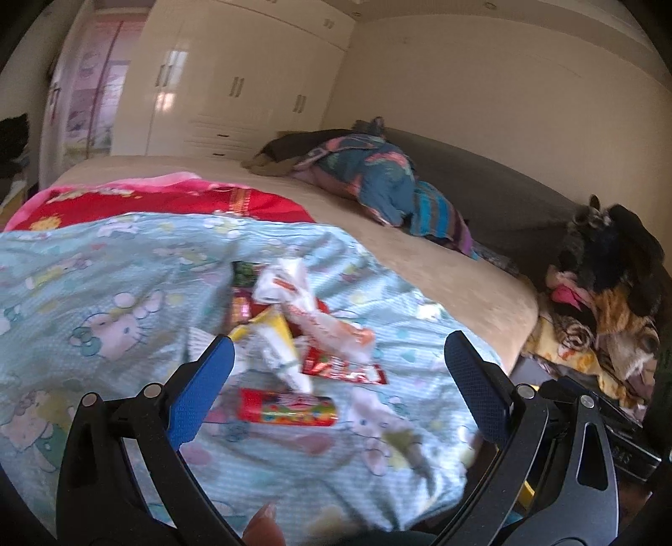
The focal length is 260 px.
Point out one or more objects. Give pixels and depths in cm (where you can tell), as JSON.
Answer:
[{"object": "red blanket", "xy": [138, 202], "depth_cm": 51.0}, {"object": "red tube-shaped pack", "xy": [287, 407], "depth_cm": 20.1}, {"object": "pale blue cartoon-print blanket", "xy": [105, 294]}, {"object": "tan mattress", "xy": [441, 273], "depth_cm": 81.1}, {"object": "flat red sachet", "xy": [344, 369], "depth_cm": 25.4}]

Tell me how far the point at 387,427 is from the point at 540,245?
1.55 meters

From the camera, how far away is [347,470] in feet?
0.56

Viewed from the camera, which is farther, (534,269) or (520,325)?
(534,269)

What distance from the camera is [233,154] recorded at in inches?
96.28

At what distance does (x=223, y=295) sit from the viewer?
0.33 metres

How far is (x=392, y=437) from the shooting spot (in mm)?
225

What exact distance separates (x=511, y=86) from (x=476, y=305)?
1956 mm

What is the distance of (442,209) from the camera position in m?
1.16

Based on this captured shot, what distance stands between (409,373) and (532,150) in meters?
1.93

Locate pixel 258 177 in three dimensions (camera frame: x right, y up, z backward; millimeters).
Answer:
(-444, 516, -1375)

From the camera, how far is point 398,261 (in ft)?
2.59

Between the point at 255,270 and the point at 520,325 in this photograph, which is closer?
the point at 255,270

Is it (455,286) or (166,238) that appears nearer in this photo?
(166,238)

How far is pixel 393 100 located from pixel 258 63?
1.46m

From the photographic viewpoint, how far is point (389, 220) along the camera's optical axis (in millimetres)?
1120

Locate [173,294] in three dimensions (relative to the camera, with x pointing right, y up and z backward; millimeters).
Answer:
(-197, -33, -269)

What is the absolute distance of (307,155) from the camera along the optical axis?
146.2 cm
